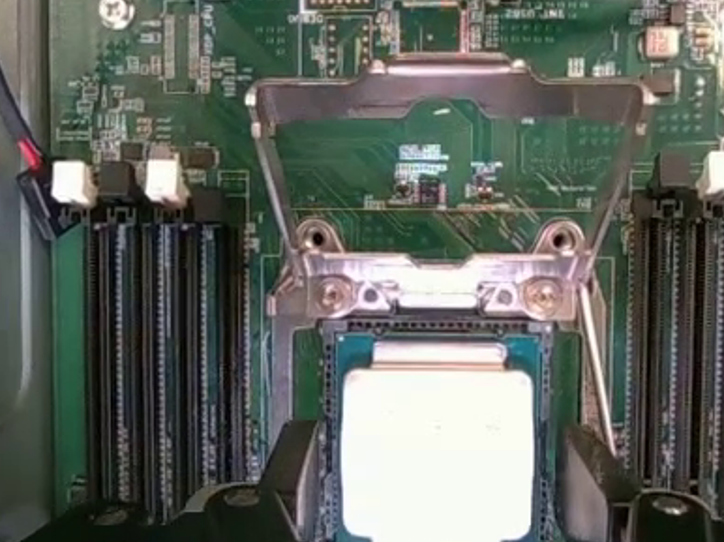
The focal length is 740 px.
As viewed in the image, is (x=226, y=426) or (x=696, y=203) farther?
(x=226, y=426)

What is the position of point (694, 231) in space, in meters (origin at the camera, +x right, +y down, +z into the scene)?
(0.074, -0.009, 0.163)

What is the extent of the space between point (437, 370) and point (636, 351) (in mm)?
46

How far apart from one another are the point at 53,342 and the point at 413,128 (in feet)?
0.325

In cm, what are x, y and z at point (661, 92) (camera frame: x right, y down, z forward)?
(6.8, -4.0, 16.3)

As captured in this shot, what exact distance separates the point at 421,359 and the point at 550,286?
0.033 metres

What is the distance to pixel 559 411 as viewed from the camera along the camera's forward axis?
168 millimetres

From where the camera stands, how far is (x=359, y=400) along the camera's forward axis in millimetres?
166

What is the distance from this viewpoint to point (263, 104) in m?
0.114

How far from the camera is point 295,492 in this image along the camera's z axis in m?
0.116

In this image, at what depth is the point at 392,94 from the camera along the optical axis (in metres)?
0.111

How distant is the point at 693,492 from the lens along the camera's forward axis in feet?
0.548

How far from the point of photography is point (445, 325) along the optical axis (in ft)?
0.547

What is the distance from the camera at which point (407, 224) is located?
0.171 metres

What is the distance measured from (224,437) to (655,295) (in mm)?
105

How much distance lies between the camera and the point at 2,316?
164 mm

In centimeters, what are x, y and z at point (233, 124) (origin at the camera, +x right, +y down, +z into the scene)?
(-3.0, -3.4, 17.3)

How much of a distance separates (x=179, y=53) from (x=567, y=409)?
0.122 meters

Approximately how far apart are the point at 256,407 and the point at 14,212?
0.232ft

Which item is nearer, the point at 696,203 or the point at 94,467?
the point at 696,203
